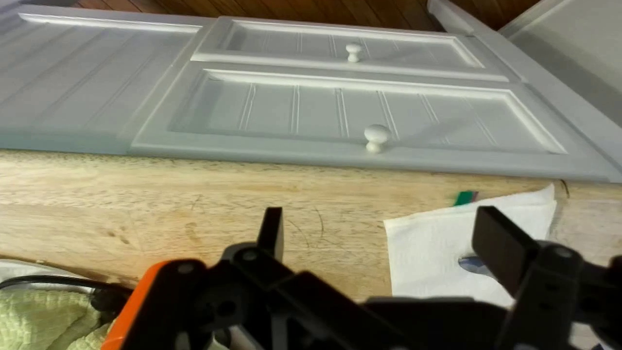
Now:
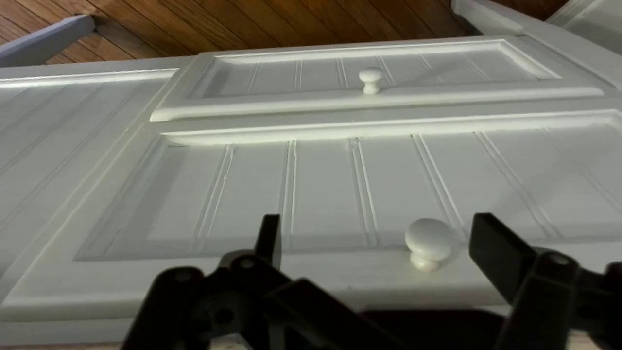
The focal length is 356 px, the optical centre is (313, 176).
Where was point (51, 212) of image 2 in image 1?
[134, 109]
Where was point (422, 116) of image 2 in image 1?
[385, 80]
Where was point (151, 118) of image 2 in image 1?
[192, 59]
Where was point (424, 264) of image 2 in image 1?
[374, 148]
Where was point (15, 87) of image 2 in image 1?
[60, 23]
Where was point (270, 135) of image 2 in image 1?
[281, 80]
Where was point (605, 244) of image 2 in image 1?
[471, 150]
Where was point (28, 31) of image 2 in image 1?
out of view
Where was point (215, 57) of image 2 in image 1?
[233, 21]
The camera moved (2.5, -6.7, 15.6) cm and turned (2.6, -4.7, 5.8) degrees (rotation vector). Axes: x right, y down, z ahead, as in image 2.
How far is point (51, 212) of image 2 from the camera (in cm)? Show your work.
In image 1: (134, 109)
Lens distortion: small
With the camera's turn undone = (134, 109) rotated by (-2.6, 4.7, -5.8) degrees = (165, 144)
Shift in x = 165 − 51 = 114 px
Pixels from centre = 165 − 313 = -148 px
Depth = (focal length × move right − pixels from centre × move ahead) / shift = (356 × 2.5 − (-148) × 15.6) / 114 = (890 − (-2308.8)) / 114 = 3198.8 / 114 = 28.1 cm
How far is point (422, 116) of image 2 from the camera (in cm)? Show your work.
In image 1: (385, 80)
Lens distortion: small
With the camera's turn undone = (385, 80) rotated by (-2.6, 4.7, -5.8) degrees = (405, 87)
Shift in y = 87 − 116 = -29 px
Pixels from centre = 87 − 176 = -89 px
Depth = (focal length × move down − pixels from centre × move ahead) / shift = (356 × (-6.7) − (-89) × 15.6) / (-29) = (-2385.2 − (-1388.4)) / (-29) = -996.8 / (-29) = 34.4 cm
